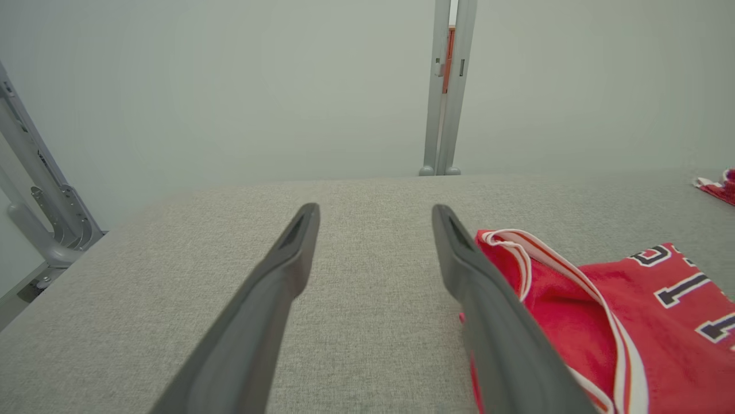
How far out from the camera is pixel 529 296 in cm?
19.8

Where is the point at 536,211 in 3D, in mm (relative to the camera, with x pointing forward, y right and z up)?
(336, 203, -17)

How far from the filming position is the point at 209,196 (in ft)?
1.346

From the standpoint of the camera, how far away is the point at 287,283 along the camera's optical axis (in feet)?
0.247

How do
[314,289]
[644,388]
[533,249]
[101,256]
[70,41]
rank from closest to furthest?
[644,388], [533,249], [314,289], [101,256], [70,41]

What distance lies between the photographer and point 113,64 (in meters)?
0.592

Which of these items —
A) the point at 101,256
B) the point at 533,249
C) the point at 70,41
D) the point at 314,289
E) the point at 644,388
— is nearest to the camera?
the point at 644,388

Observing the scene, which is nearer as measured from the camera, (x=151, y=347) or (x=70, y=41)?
(x=151, y=347)

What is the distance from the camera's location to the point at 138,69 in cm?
60.0

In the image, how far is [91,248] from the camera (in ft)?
1.113

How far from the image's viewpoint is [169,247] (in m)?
0.309

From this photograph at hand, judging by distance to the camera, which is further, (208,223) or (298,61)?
(298,61)

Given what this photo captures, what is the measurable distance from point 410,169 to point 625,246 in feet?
1.688

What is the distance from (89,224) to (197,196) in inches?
26.69

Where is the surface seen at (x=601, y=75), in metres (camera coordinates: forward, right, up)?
(0.625, 0.537, 0.283)

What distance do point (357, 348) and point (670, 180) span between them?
539 mm

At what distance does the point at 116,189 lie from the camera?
2.478ft

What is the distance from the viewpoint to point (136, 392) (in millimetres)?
183

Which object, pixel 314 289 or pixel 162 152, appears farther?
pixel 162 152

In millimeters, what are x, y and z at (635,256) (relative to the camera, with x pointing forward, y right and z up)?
(220, 218, -47)

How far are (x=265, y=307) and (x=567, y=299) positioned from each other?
231 millimetres

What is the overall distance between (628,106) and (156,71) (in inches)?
43.76

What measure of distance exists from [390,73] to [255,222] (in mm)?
461
